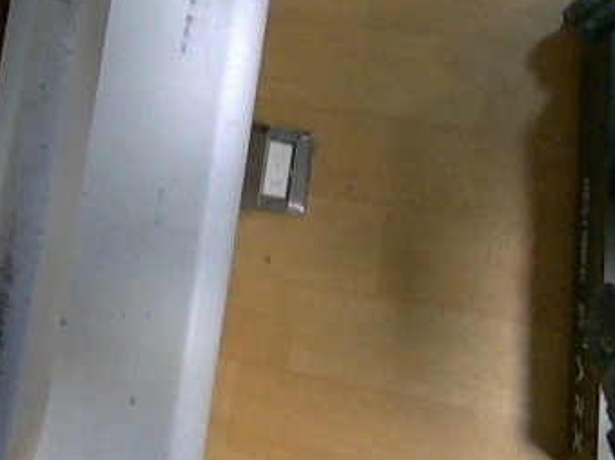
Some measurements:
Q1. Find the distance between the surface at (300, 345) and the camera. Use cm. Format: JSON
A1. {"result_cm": 100.5}

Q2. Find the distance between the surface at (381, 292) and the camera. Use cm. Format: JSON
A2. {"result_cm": 99.8}

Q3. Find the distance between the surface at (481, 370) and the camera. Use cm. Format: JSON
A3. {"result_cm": 98.3}

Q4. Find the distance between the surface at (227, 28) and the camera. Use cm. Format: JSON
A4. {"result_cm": 26.5}

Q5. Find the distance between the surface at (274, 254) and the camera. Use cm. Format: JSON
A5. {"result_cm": 101.1}

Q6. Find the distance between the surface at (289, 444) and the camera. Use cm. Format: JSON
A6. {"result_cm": 99.9}

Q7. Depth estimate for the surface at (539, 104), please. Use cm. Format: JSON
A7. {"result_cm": 98.5}

